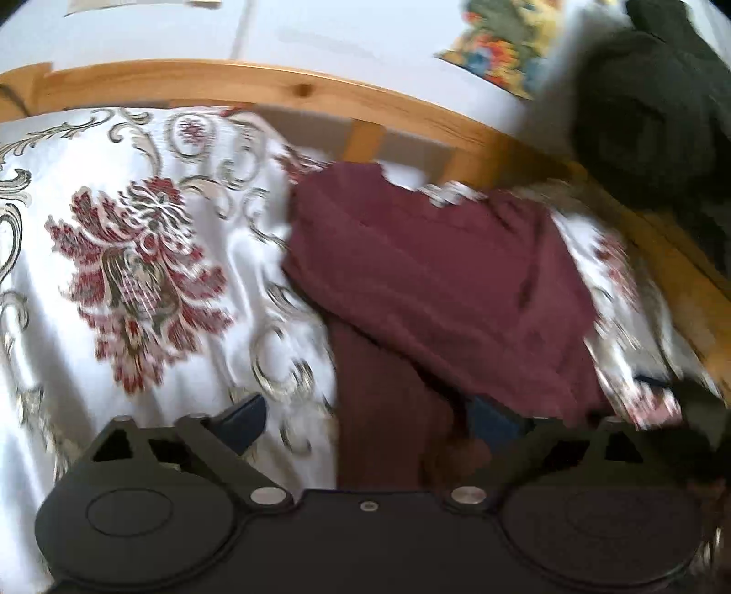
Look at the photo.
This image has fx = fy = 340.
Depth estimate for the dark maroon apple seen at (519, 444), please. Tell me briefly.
There isn't a dark maroon apple in this view.
Locate the wooden bed rail and estimate the distance from the camera (inches).
(274, 87), 14.2 inches
Locate the white bedspread and estimate the distance from the camera (inches).
(137, 256), 8.5 inches
Locate a maroon garment and estimate the distance from the camera (inches).
(434, 283), 14.0 inches
what is distance of the surface at (256, 528) to the camera
Use a full sentence.
Along the camera's viewing axis, the surface at (256, 528) is 2.0 inches out.
